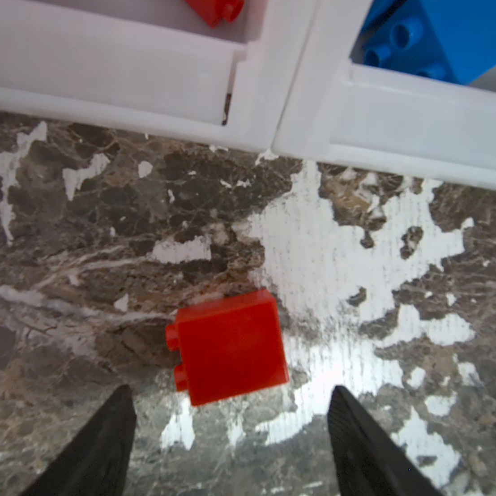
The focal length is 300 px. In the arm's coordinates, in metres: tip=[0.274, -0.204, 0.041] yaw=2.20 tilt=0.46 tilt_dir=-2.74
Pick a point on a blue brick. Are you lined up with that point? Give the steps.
Blue brick: pixel (477, 12)
Going straight down, the gripper lands at: (221, 375)
Gap right in the picture ≈ 0.079 m
Gap up in the picture ≈ 0.115 m
Picture right, in the arm's axes = (cos(yaw), sin(yaw)) = (cos(2.20), sin(2.20)) = (-0.589, 0.808)
Picture up, in the arm's axes = (-sin(yaw), cos(yaw)) = (-0.808, -0.589)
Move = gap right × picture right + gap up × picture up = 0.079 × (-0.589, 0.808) + 0.115 × (-0.808, -0.589) = (-0.139, -0.004) m
Goal = tip + move = (0.274, -0.204) + (-0.139, -0.004) = (0.135, -0.208) m
Distance to move = √((-0.139)² + (-0.004)²) = 0.139 m
Lined up (within 0.02 m)? 0.139 ≥ 0.02, so no
